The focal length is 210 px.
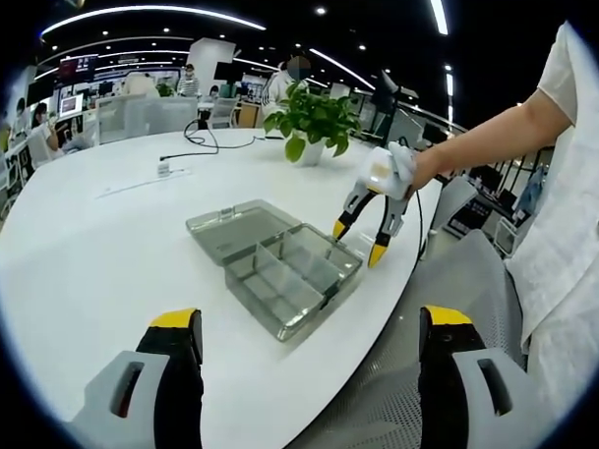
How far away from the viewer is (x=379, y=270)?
1.160 feet

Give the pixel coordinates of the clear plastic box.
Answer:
(289,271)

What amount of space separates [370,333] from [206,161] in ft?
2.124

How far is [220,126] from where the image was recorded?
264.1 cm

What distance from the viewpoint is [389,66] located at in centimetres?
348.8

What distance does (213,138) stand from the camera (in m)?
0.887

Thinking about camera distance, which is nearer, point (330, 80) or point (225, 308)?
point (225, 308)

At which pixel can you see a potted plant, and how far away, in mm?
(310,118), 646 mm

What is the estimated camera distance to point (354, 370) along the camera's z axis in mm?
192

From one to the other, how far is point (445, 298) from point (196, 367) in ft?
0.982

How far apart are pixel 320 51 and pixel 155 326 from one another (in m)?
5.799

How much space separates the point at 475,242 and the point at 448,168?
13.7cm

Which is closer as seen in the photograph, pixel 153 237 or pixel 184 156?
pixel 153 237

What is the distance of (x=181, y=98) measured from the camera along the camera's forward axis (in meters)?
0.890

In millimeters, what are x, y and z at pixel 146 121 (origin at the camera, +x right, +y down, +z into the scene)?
(-862, -564, 810)

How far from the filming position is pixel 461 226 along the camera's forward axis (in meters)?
2.241

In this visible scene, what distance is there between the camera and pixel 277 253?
0.319 m

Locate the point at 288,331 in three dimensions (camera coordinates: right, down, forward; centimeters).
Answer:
(-1.2, 11.3, 19.7)

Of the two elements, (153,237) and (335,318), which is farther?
(153,237)
